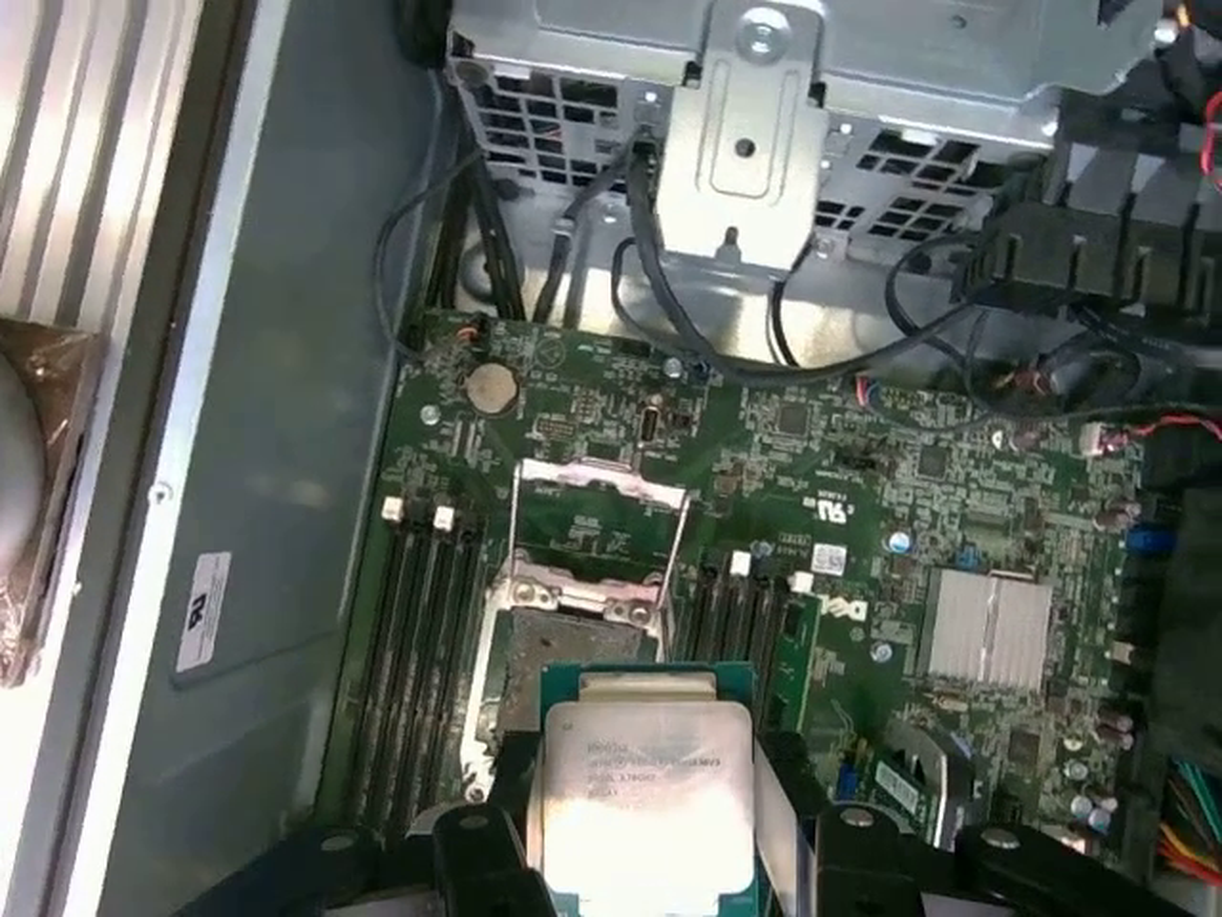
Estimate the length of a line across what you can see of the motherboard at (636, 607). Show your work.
Real span ≈ 30.2 cm
Edge pixels: (359, 561), (1106, 686)
Span in pixels = √((1106 - 359)² + (686 - 561)²) = 757 px
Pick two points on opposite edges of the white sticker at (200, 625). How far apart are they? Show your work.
Real span ≈ 3.0 cm
Edge pixels: (193, 666), (215, 552)
Span in pixels = √((215 - 193)² + (666 - 552)²) = 116 px
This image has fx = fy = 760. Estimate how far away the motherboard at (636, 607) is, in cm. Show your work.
Depth = focal length × real span / span in pixels = 760 × 30.2 / 757 = 30.3 cm
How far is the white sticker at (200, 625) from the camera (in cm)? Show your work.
Depth = focal length × real span / span in pixels = 760 × 3.0 / 116 = 19.7 cm
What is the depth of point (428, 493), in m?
0.308
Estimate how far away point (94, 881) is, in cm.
15.4
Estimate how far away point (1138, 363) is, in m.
0.291
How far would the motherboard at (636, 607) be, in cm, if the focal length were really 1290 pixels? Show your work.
Depth = focal length × real span / span in pixels = 1290 × 30.2 / 757 = 51.5 cm
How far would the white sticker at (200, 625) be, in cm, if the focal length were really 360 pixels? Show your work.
Depth = focal length × real span / span in pixels = 360 × 3.0 / 116 = 9.3 cm
